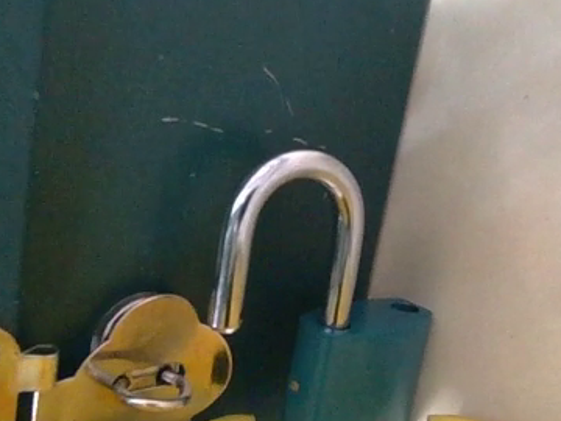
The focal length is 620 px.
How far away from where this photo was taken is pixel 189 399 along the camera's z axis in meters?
0.081

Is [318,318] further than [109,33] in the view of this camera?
Yes

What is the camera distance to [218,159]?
0.080 metres

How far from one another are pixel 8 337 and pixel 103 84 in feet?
0.096

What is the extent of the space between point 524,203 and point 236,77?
0.145 feet

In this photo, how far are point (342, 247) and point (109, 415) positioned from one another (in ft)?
0.119

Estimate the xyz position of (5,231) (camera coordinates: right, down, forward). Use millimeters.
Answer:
(-29, 2, 67)

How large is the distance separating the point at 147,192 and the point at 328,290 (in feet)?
0.095

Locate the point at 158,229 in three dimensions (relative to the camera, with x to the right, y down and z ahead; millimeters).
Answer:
(-15, 2, 77)

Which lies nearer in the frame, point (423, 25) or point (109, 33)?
point (109, 33)

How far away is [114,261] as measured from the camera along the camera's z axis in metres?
0.075

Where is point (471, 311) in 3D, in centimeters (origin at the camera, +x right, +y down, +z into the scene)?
(2.9, 1.6, 9.2)

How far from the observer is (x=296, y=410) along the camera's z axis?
8.9 centimetres

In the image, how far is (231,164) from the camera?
81 mm

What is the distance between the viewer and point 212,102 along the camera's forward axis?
0.254 ft

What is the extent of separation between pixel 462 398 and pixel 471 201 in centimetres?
3.1

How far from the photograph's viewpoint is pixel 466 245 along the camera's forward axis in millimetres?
93

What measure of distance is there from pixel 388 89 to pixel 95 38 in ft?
0.154

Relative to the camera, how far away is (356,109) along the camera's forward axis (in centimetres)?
9.3

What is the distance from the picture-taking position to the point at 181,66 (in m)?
0.074

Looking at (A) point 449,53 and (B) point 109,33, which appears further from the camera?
(A) point 449,53
